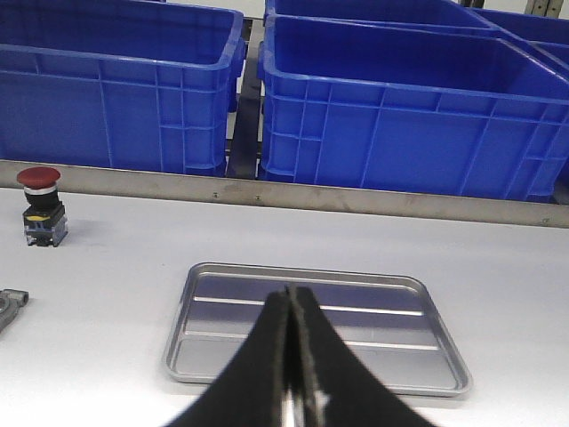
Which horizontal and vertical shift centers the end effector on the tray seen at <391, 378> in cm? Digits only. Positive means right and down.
+8.1, +17.6
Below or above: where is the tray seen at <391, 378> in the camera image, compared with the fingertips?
below
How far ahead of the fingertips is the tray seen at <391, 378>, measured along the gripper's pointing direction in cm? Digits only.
17.5
